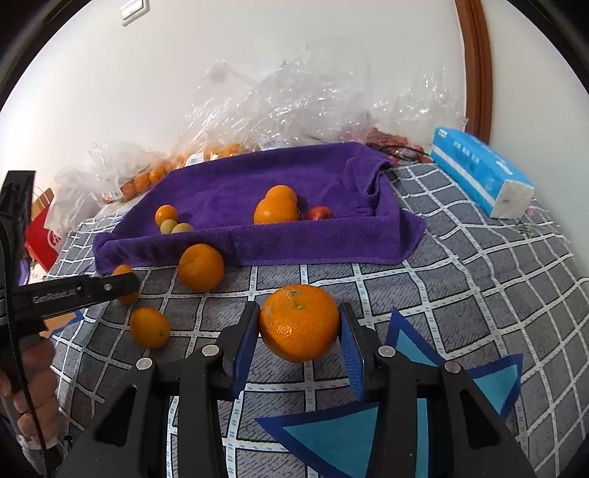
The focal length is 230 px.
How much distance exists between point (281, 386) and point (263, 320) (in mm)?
51

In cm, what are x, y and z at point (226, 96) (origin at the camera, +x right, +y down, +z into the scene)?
(-14.0, -29.9, 35.0)

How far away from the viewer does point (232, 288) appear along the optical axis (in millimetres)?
182

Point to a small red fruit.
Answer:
[319,213]

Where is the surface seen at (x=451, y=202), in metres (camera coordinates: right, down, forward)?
(0.174, -0.055, 0.212)

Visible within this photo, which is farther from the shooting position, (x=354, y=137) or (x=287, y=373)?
(x=354, y=137)

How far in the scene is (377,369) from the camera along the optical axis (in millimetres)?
66

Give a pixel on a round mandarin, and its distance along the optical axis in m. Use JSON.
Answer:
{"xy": [299, 323], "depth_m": 0.093}

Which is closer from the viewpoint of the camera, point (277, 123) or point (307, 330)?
point (307, 330)

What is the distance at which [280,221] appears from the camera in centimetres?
18.4

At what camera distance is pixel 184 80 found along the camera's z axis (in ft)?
1.171

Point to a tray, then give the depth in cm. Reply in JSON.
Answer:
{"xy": [258, 243], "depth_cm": 18.2}

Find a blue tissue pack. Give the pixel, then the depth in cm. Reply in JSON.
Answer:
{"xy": [482, 169], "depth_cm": 18.6}

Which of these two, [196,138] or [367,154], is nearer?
[367,154]

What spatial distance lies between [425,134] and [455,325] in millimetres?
385

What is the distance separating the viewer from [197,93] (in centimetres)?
33.0

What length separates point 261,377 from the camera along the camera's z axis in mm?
121

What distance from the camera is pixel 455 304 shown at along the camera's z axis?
0.424 feet

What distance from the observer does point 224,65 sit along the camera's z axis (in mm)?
279

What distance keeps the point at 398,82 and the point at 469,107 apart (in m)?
0.204

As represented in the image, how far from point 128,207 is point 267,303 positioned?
1.419 feet
